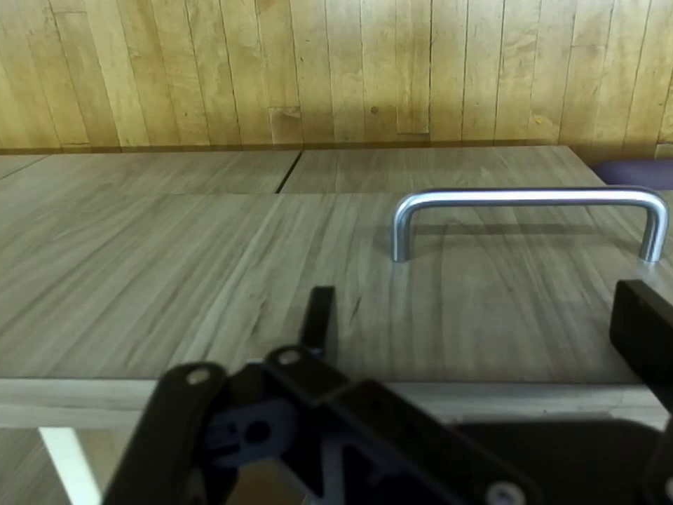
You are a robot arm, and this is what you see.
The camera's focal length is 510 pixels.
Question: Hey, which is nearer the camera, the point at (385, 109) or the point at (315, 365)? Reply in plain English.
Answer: Should be the point at (315, 365).

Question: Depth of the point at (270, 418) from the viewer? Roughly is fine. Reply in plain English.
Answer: 12 centimeters.

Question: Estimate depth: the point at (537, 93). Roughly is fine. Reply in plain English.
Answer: The depth is 87 centimeters.

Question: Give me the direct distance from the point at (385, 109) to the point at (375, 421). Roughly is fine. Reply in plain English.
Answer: I get 88 centimeters.

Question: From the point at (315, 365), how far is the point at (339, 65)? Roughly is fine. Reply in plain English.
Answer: Just about 86 centimeters.

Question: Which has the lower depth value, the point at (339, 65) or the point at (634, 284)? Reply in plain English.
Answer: Pretty sure it's the point at (634, 284).

